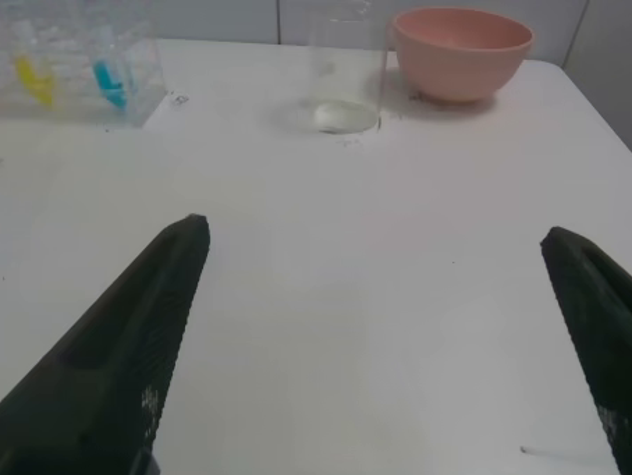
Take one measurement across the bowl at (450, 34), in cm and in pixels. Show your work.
True span ≈ 12.8 cm
Edge pixels: (397, 55), (525, 55)
Span in pixels = 525 - 397 = 128 px
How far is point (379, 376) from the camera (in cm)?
25.0
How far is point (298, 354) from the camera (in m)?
0.258
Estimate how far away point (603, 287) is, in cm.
9.7
